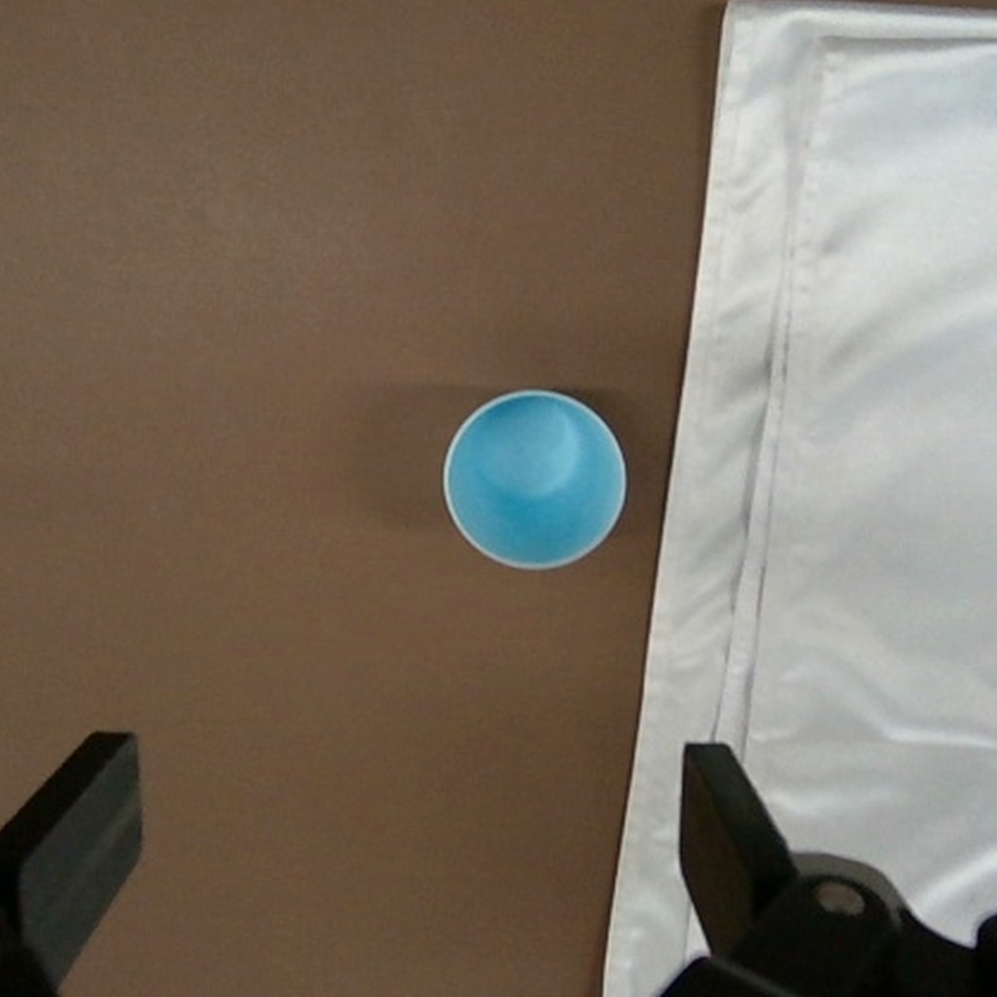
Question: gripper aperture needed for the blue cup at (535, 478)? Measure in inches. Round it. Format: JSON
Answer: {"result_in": 3}

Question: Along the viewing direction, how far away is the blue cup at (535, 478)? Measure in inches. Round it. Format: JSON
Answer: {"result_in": 19}

